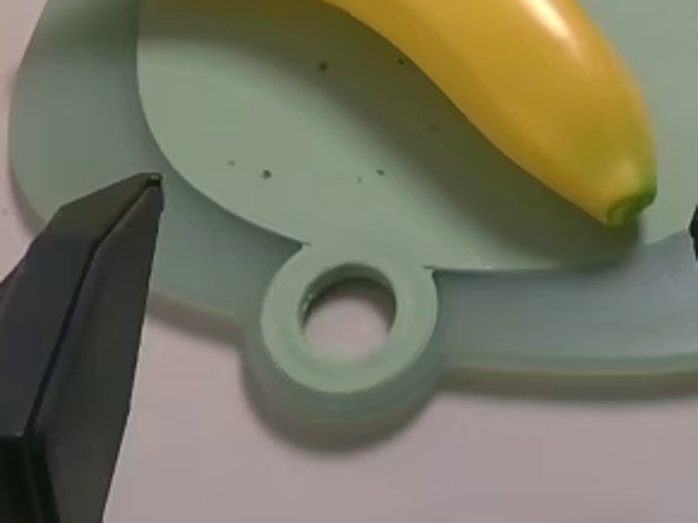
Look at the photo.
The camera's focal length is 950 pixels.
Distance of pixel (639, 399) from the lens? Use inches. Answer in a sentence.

Along the camera's viewing axis, pixel (639, 399) is 6.3 inches out.

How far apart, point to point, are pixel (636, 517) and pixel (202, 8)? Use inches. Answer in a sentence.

The estimated distance from pixel (202, 8) to pixel (636, 517) is 5.7 inches.

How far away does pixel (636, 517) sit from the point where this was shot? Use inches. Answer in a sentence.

Relative to the camera, pixel (636, 517) sits at a depth of 6.0 inches.

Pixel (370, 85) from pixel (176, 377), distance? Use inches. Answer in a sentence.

The 3D distance between pixel (370, 85) and pixel (176, 377) comes to 2.8 inches.

